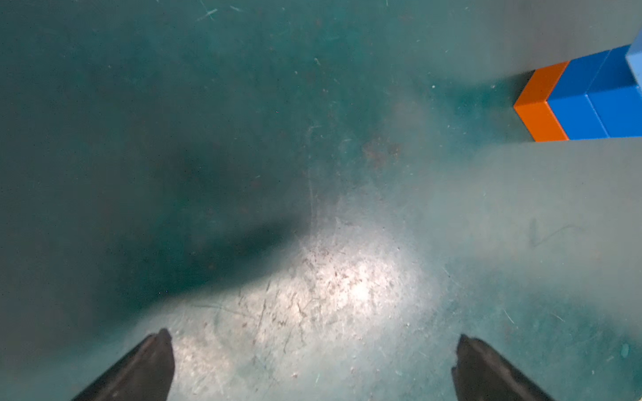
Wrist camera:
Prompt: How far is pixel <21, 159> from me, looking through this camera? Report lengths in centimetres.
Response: I'd estimate 9.9 centimetres.

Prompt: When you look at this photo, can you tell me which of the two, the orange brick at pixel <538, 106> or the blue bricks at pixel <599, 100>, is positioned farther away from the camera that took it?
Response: The orange brick lies farther out.

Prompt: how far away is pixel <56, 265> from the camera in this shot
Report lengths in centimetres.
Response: 10.5 centimetres or so.

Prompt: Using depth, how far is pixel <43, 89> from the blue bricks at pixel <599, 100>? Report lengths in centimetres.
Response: Best guess: 23.3 centimetres.

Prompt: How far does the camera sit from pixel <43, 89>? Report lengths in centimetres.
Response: 9.9 centimetres from the camera.

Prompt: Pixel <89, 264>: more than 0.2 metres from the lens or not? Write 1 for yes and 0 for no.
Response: 0

